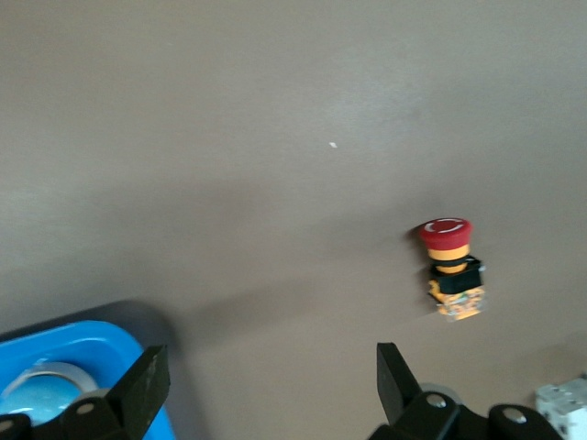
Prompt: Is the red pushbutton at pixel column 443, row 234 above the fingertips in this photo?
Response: yes

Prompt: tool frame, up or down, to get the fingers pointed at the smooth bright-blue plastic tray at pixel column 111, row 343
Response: down

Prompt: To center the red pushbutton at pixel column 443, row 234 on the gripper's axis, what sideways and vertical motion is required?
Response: 12.7 centimeters to the right and 3.7 centimeters up

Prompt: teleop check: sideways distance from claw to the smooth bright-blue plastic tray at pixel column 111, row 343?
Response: 11.7 centimeters to the left

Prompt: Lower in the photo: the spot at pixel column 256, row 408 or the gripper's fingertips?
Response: the spot at pixel column 256, row 408

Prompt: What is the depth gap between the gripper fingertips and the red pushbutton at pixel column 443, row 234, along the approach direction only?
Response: approximately 11.5 centimeters

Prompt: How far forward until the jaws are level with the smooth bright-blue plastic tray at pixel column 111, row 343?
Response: approximately 8.1 centimeters

